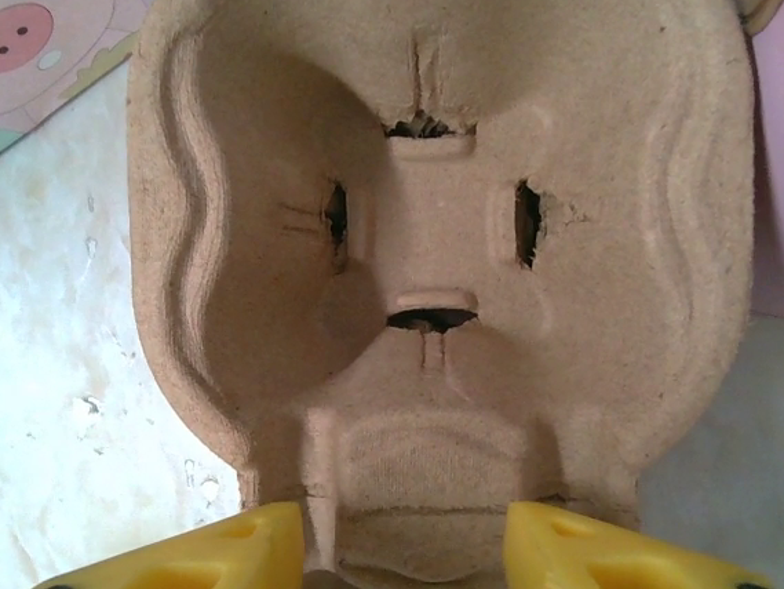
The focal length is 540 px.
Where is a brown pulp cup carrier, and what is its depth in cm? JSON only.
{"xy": [440, 225], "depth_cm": 12.7}
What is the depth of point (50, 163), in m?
0.202
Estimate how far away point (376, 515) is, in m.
0.091
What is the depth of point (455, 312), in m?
0.123
